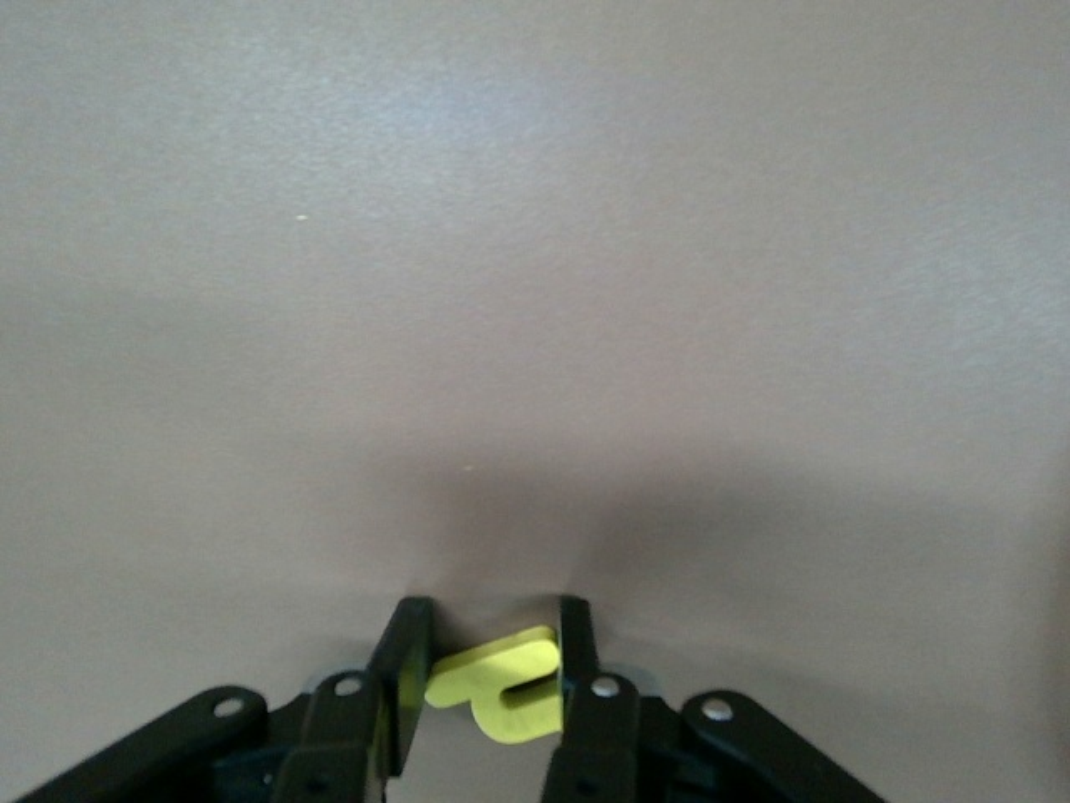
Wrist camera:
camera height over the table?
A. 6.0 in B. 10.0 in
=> A.
